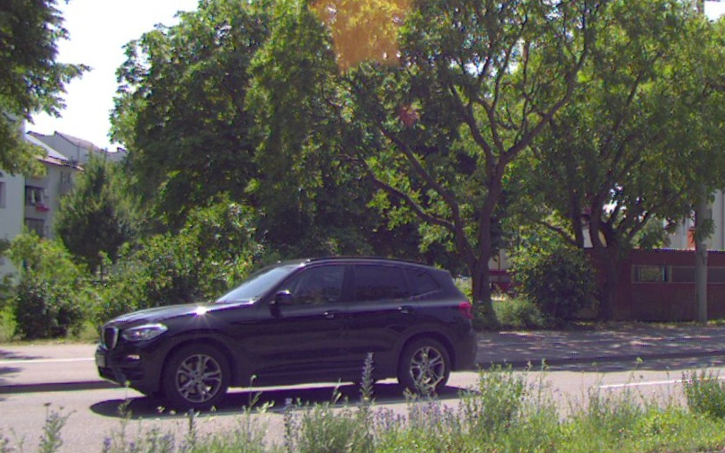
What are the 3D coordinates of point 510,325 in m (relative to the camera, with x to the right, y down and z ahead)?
(1.97, 1.26, 11.57)

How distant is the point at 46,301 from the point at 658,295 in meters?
18.5

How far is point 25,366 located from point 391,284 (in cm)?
525

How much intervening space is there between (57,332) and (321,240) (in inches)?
254

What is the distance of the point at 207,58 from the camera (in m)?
30.4

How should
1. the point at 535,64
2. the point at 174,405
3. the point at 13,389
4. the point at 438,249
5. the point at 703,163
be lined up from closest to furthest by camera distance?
the point at 174,405 → the point at 13,389 → the point at 703,163 → the point at 535,64 → the point at 438,249

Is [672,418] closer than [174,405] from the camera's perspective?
Yes

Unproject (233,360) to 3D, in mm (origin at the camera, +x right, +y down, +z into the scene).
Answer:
(-1448, 1454, 10071)

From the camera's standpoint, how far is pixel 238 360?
392 inches

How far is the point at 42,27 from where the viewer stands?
14858mm

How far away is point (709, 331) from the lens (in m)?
20.0

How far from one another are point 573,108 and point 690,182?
15.0 feet

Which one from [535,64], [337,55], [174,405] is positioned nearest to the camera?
[174,405]

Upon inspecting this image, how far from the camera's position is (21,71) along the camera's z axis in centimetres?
1726

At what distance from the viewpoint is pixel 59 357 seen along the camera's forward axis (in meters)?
13.4

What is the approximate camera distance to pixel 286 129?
69.4 feet

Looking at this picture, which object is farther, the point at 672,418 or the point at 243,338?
the point at 243,338

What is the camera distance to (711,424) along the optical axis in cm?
691

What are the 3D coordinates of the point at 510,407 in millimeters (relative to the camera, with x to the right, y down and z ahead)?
(1004, 1174, 5871)

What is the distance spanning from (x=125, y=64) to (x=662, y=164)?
19.3 meters

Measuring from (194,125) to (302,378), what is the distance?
23.1m

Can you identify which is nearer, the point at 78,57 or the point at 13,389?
the point at 13,389

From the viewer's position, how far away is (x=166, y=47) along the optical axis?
32109 mm
